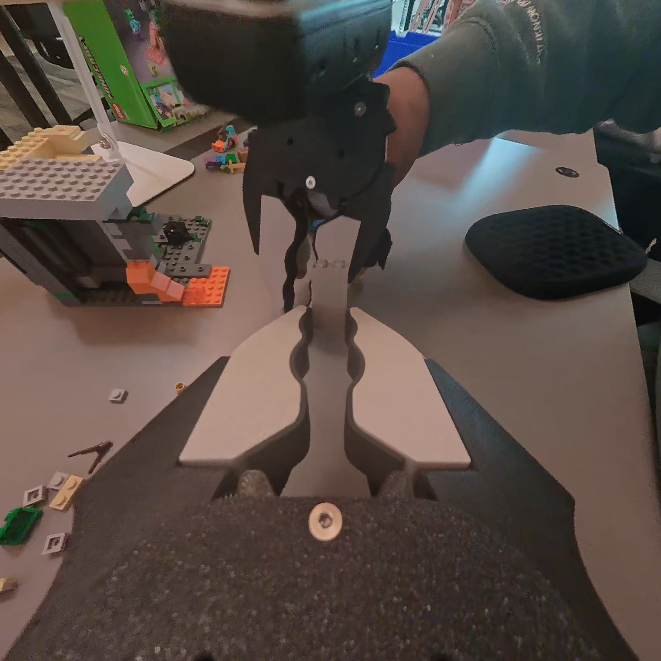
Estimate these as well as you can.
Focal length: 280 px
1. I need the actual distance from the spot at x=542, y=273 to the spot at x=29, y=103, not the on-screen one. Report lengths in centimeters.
About 213.3 centimeters
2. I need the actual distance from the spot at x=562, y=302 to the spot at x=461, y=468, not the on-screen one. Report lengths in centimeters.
About 29.7 centimeters
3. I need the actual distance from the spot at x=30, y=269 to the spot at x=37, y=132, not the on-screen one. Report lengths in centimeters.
About 10.5 centimeters
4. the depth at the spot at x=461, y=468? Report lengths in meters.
About 0.063 meters
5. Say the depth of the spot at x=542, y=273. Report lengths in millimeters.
About 269 millimeters
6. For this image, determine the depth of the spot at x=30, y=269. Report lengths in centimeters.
About 20.2 centimeters
